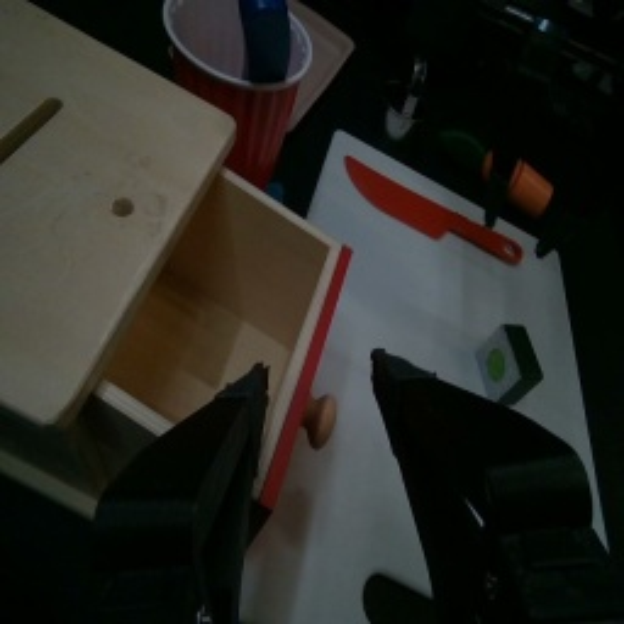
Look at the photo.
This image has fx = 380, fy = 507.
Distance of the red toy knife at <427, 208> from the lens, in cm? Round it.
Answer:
I'd say 36 cm.
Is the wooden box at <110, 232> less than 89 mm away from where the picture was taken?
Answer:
Nope.
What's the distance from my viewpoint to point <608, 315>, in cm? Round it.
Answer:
About 37 cm from the camera.
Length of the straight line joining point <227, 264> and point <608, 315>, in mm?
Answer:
It's about 376 mm.
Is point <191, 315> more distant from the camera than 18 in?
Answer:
Nope.
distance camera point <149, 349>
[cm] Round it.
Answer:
Roughly 22 cm.
